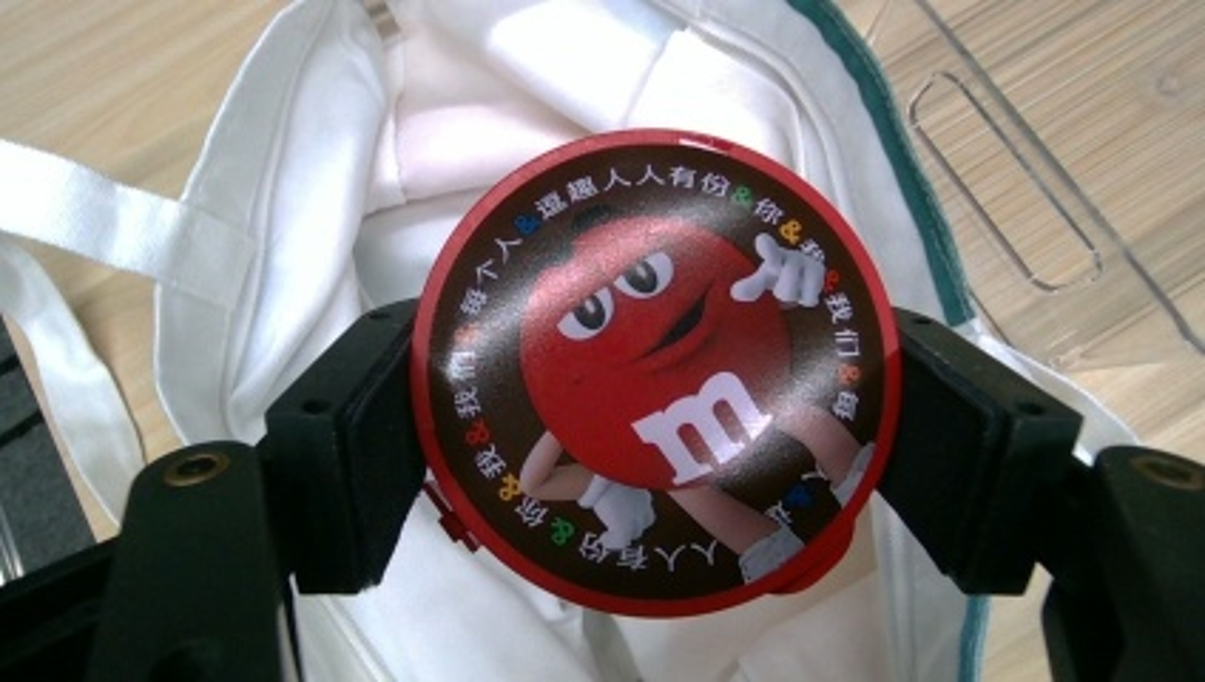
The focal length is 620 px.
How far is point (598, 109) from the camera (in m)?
0.231
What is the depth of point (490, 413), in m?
0.084
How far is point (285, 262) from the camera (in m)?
0.210
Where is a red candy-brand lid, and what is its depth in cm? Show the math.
Position in the image: (655, 367)
Edge pixels: (413, 373), (896, 373)
Size in pixels = 896 − 413 = 483 px
Real size ≈ 6.7 cm
Depth = focal length × real size ÷ size in pixels = 620 × 6.7 ÷ 483 = 8.6 cm
